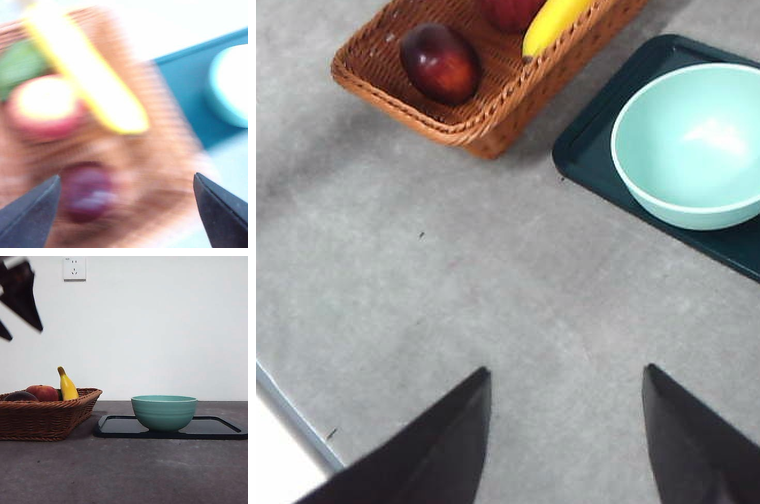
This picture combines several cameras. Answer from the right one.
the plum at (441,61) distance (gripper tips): 37.5 cm
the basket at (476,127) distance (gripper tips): 28.5 cm
